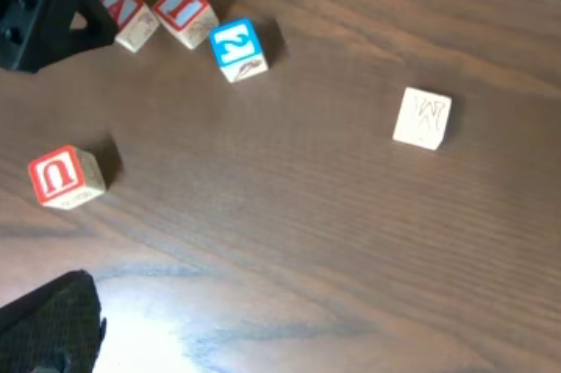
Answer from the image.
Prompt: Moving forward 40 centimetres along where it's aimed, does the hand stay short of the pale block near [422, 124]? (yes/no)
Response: no

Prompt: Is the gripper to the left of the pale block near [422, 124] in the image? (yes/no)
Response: yes

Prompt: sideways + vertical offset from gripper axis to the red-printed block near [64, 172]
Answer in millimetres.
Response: Shift 176 millimetres left and 91 millimetres down.

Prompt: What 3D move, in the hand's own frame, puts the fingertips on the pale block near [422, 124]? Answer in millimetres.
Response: The gripper should go 52 millimetres right, 64 millimetres down and 223 millimetres forward.

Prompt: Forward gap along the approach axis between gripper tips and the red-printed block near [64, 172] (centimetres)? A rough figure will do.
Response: Around 21 centimetres forward.

